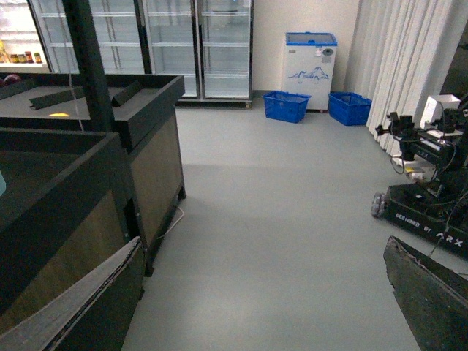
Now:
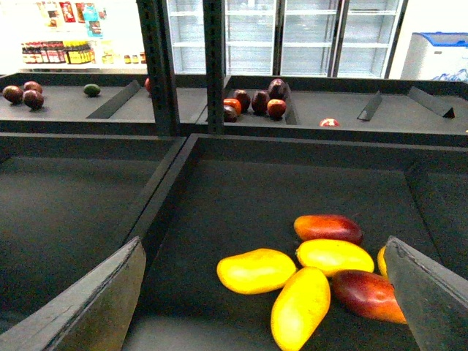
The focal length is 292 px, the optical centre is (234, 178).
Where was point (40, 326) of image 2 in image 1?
on the gripper
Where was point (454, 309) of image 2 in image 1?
on the gripper
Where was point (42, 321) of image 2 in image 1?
on the gripper
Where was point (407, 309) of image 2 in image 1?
on the gripper
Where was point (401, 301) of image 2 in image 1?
on the gripper
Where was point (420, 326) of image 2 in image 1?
on the gripper
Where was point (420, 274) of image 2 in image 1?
on the gripper
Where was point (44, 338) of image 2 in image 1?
on the gripper
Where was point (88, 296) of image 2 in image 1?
on the gripper
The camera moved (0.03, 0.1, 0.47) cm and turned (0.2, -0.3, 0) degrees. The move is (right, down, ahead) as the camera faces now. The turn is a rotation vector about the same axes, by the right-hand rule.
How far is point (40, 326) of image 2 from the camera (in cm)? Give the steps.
Same point in image 1: it moves with the camera, so can't triangulate
Depth by eye: about 6.0 cm
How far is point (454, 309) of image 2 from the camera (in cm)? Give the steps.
Same point in image 1: it moves with the camera, so can't triangulate
Depth by eye: about 7.2 cm
